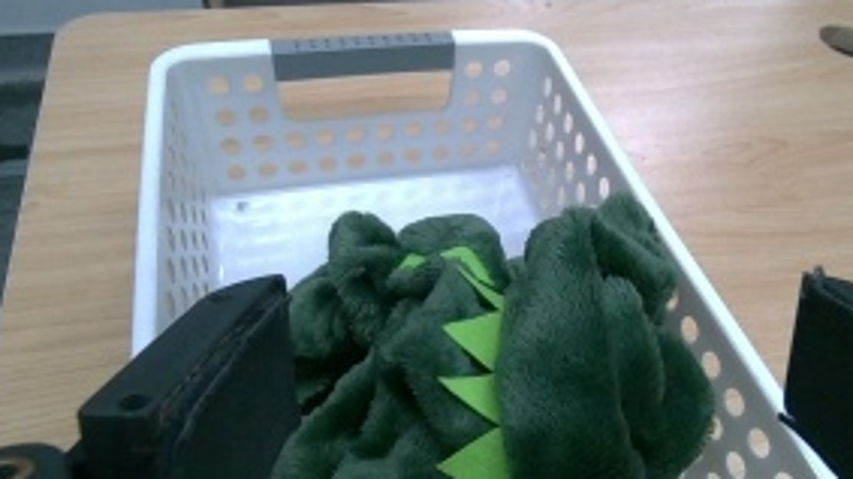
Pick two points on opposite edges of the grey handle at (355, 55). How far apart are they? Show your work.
Actual span ≈ 7.7 cm
Opposite edges: (276, 60), (453, 51)
Span in pixels = sqrt((453 - 276)^2 + (60 - 51)^2) = 177 px
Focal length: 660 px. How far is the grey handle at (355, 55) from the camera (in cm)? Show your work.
Depth = focal length * actual span / span in pixels = 660 * 7.7 / 177 = 28.7 cm
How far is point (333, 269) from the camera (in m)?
0.226
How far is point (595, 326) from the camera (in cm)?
16.4
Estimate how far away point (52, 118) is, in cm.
34.0
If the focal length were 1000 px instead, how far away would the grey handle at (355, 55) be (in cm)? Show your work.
Depth = focal length * actual span / span in pixels = 1000 * 7.7 / 177 = 43.5 cm
